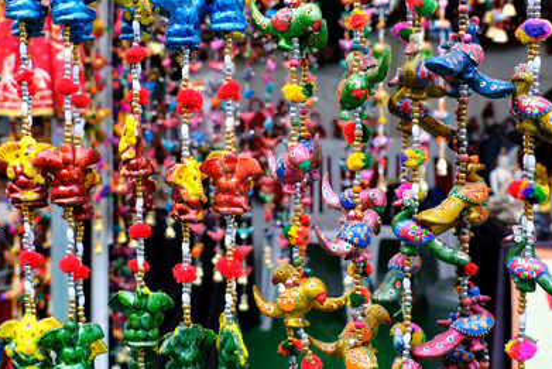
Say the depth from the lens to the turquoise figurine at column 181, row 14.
Approximately 817 mm
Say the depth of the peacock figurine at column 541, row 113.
Approximately 783 mm
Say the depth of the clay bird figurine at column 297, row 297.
Approximately 825 mm
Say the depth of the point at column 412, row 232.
Approximately 798 mm
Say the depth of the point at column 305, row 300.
Approximately 827 mm
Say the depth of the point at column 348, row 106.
Approximately 814 mm
